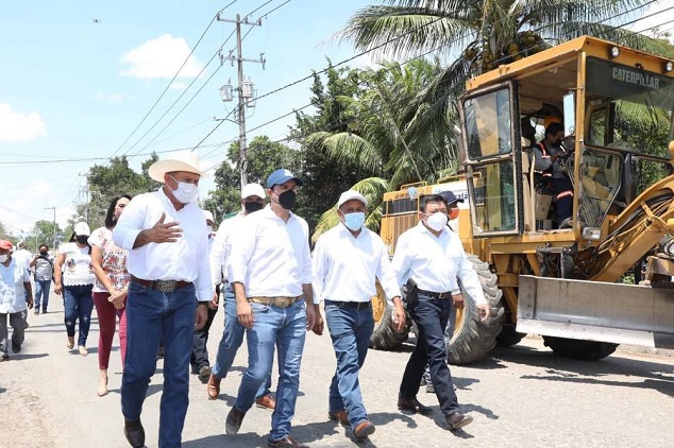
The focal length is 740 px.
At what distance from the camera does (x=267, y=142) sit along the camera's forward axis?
112 feet

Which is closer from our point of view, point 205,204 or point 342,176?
point 342,176

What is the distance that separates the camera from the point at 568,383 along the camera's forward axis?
7763mm

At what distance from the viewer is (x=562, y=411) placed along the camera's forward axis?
632cm

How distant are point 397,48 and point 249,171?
1883 cm

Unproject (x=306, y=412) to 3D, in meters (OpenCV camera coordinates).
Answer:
(-0.26, 1.58, 6.13)

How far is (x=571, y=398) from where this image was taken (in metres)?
6.92

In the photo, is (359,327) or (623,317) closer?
(359,327)

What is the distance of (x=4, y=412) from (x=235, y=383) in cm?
222

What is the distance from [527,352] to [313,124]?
794 inches

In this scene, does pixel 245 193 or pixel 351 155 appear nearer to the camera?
pixel 245 193

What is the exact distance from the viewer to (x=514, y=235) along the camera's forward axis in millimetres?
8699

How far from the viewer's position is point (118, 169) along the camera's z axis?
59.6m

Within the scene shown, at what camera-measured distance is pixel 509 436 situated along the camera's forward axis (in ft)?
17.8

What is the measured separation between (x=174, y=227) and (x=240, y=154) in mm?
23751

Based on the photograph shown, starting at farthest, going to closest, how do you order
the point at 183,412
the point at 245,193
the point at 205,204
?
the point at 205,204 → the point at 245,193 → the point at 183,412

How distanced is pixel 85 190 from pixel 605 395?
71045mm

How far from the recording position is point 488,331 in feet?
27.9

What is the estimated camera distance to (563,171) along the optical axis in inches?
333

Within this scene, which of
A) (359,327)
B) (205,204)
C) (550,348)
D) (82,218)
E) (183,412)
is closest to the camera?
(183,412)

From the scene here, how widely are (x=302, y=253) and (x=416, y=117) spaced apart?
536 inches

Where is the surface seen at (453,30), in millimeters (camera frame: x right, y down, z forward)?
(2607, -4367, 16787)

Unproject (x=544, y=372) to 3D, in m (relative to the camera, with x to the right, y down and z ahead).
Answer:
(2.37, 1.70, 8.58)
